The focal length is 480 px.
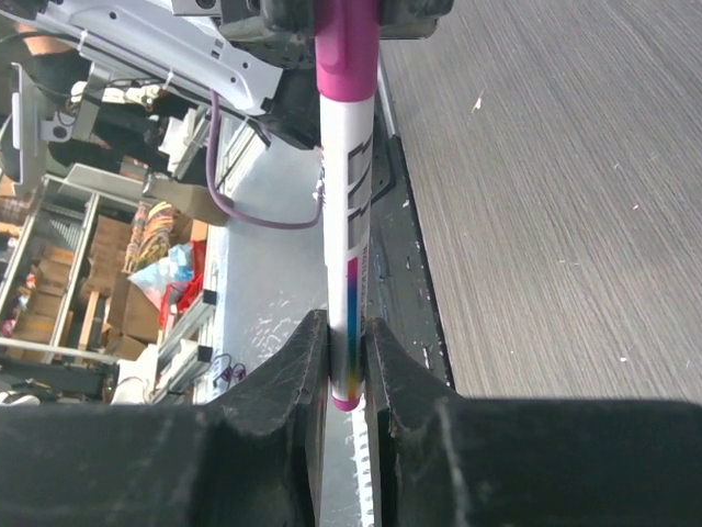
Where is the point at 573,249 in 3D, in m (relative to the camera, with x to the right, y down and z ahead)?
(0.151, -0.009, 0.319)

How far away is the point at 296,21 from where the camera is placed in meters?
0.074

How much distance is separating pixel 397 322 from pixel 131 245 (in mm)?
3799

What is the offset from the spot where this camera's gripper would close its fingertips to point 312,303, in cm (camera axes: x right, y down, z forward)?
(-4.7, 3.0, 44.0)

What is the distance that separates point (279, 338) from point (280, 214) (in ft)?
0.711

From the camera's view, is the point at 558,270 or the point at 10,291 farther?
the point at 10,291

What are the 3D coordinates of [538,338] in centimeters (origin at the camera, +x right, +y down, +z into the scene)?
(12.8, 5.2, 32.2)

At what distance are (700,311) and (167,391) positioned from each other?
2.848 feet

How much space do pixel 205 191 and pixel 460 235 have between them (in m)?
0.645

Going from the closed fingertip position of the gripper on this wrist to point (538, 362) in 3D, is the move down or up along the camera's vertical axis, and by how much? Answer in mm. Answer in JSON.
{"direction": "down", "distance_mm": 47}

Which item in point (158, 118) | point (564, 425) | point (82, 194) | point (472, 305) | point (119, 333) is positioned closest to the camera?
point (564, 425)

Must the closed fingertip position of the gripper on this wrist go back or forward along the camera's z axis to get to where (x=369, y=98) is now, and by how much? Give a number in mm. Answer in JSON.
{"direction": "back", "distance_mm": 65}

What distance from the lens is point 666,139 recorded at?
28.8 centimetres

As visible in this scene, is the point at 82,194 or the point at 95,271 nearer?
the point at 95,271

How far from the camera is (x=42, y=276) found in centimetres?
352.2

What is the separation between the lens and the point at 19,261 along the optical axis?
348.4 centimetres

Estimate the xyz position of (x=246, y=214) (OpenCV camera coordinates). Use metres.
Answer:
(-0.194, -0.090, 0.885)

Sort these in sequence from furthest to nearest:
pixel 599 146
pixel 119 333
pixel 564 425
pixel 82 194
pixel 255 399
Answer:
pixel 82 194 > pixel 119 333 > pixel 599 146 > pixel 255 399 > pixel 564 425

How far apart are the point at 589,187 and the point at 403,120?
268 millimetres

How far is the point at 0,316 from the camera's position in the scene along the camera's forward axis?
3.241m

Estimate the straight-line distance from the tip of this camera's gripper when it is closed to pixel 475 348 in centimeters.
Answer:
24.1

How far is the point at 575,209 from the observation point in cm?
32.7

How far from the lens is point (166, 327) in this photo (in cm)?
286.3

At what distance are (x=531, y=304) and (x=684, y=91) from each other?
0.162 metres

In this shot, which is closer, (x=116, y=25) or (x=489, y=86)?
(x=116, y=25)

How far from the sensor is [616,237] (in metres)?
0.296

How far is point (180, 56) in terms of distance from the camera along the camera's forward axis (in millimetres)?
426
